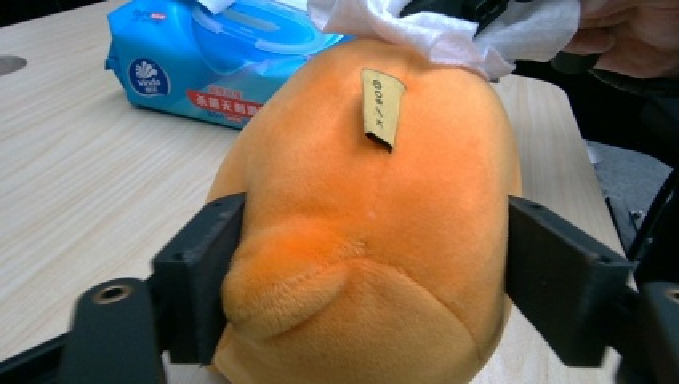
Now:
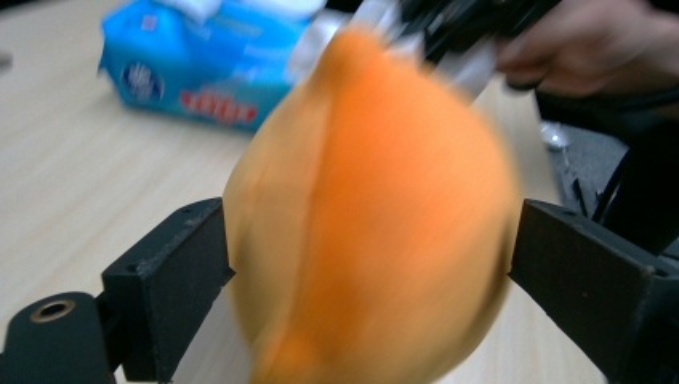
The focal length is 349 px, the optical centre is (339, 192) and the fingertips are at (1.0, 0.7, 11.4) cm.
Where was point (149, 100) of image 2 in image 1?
[156, 96]
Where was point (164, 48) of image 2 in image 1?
[172, 41]
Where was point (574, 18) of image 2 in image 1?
out of view
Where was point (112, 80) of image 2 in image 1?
[119, 74]
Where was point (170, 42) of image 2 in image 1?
[179, 34]
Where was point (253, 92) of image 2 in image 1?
[263, 86]
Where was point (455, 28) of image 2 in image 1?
out of view
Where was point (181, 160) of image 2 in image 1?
[186, 160]
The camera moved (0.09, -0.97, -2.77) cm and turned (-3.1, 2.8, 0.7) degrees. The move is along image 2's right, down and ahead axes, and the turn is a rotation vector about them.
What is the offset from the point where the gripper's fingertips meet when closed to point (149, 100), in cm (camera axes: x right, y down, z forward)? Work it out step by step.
Same point in image 1: (156, 96)
Lens distortion: small
Without the rotation = (156, 96) rotated by (3.1, -2.8, -0.7) degrees = (129, 75)
Parallax in y = 75 - 100 = -25 px
Pixels from centre = 75 - 192 = -117 px
Depth = (focal length * move down - pixels from centre * move ahead) / parallax = (349 * (-0.97) - (-117) * (-2.77)) / (-25) = (-338.53 - 324.09) / (-25) = -662.62 / (-25) = 26.5 cm
Right of the camera ~ -14.6 cm
Down from the camera ~ -7.1 cm
From the fingertips = (right, down, depth) - fingertips = (-14.6, -7.1, 26.5) - (1.0, 0.7, 11.4) = (-15.6, -7.8, 15.1) cm
Between the fingers? no
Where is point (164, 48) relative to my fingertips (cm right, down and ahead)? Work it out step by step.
Same point in image 1: (172, 41)
Lens distortion: small
Without the rotation = (172, 41) rotated by (3.1, -2.8, -0.7) degrees = (144, 16)
Parallax in y = 16 - 48 = -32 px
Pixels from centre = 16 - 192 = -176 px
Depth = (focal length * move down - pixels from centre * move ahead) / parallax = (349 * (-0.97) - (-176) * (-2.77)) / (-32) = (-338.53 - 487.52) / (-32) = -826.05 / (-32) = 25.8 cm
Right of the camera ~ -13.1 cm
Down from the camera ~ -10.7 cm
From the fingertips = (right, down, depth) - fingertips = (-13.1, -10.7, 25.8) - (1.0, 0.7, 11.4) = (-14.1, -11.4, 14.4) cm
Between the fingers? no
